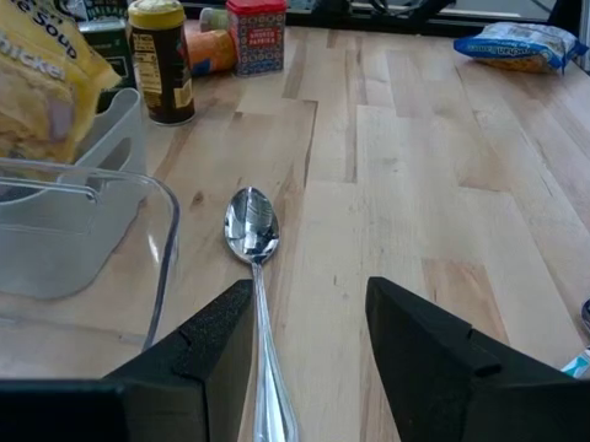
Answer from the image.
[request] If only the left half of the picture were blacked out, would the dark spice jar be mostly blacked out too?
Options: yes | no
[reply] yes
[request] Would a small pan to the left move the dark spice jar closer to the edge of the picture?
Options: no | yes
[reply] no
